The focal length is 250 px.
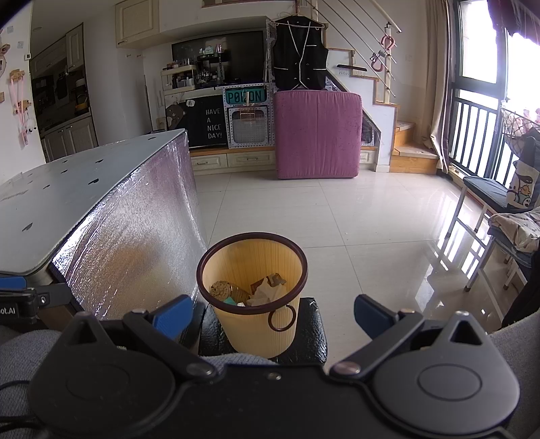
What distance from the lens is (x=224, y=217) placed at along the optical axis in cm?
171.8

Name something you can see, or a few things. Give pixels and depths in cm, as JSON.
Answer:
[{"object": "bin", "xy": [257, 324], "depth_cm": 51.1}]

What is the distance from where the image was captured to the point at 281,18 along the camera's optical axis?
58.71 inches

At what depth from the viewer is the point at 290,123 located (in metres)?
1.88

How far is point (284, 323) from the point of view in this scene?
0.56 m

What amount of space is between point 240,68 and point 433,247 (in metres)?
2.34

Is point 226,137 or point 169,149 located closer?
point 169,149

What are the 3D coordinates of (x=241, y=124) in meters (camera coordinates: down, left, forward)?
(-0.984, 0.306, 2.074)

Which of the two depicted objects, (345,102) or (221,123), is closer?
(345,102)

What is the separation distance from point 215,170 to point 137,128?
101.8 cm

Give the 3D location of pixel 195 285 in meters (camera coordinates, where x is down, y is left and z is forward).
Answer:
(0.152, 0.241, 0.718)

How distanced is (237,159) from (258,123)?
1.316 feet

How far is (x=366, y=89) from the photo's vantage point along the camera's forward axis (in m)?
1.87

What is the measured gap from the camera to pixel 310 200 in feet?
6.13

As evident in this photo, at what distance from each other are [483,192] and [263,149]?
1827 mm

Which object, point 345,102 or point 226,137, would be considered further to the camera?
point 226,137

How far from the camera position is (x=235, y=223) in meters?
1.66

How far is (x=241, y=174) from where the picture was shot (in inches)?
91.09
